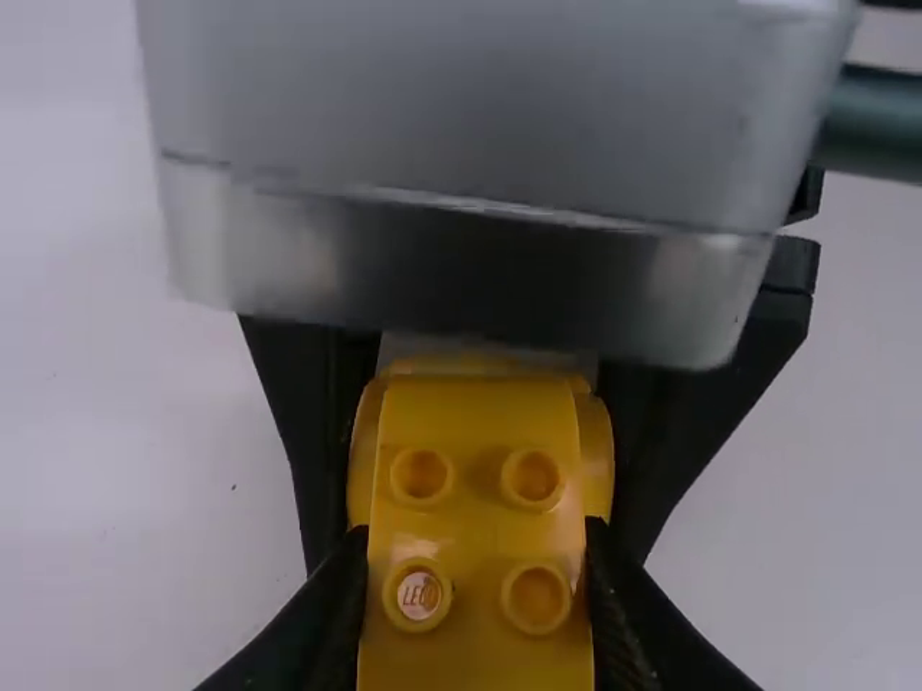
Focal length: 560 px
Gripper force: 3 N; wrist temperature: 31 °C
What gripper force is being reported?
The gripper force is 3 N.
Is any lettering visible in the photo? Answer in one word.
Yes
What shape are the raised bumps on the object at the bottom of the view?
They are round, like short cylinders.
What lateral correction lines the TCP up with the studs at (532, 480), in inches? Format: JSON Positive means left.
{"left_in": -0.3}
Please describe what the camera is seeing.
A yellow toy piece with round studs, one of them marked LEGO, sits between the black fingers of a gripper. A blurry silver-grey part with rounded corners fills the top of the view, and a dark rod sticks out to the right. The background is a plain pale surface.
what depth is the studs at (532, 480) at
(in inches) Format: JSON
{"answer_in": 3.3}
